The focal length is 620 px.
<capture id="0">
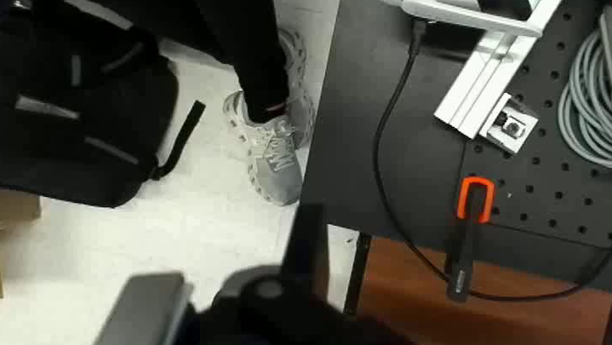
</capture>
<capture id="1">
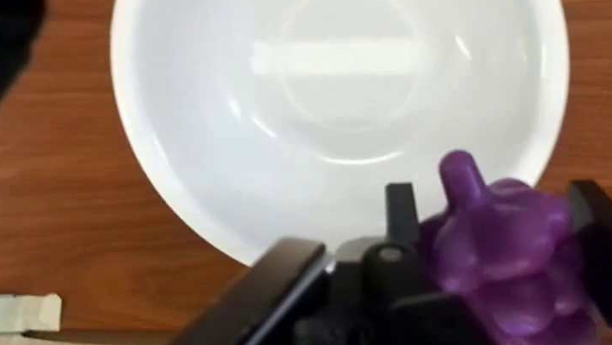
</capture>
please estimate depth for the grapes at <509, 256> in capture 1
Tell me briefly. Approximately 0.15 m.
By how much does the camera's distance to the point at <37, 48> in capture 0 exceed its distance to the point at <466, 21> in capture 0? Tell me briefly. Depth difference is 0.77 m.
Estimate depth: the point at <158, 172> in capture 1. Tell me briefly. I'd estimate 0.33 m.
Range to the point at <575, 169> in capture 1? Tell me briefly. 0.35 m.
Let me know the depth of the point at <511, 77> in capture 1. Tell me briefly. Somewhere near 0.30 m.
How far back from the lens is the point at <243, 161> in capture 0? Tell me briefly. Looks like 1.46 m.
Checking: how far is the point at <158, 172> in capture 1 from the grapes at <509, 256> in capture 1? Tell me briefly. Close to 0.22 m.
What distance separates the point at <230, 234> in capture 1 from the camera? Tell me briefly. Estimated at 0.34 m.
